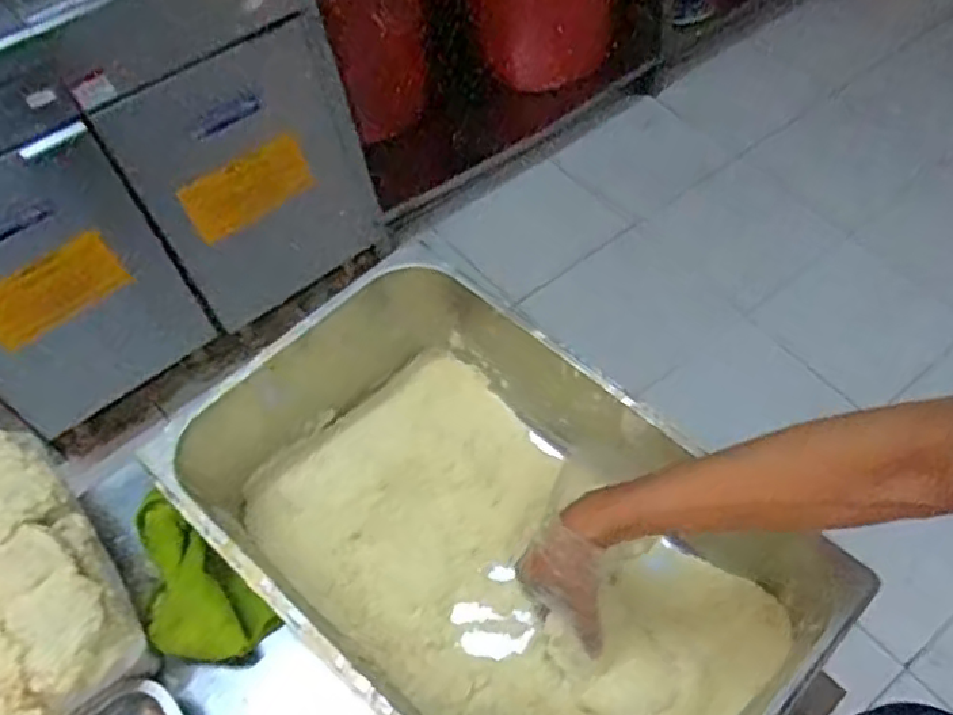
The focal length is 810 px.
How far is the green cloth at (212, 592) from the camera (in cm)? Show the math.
Endpoints: (135, 519), (258, 649)
True size ≈ 16.0 cm
Apparent size = √((258 − 135)² + (649 − 519)²) = 179 px
Distance from the camera = focal length × true size / apparent size = 810 × 16.0 / 179 = 72.4 cm
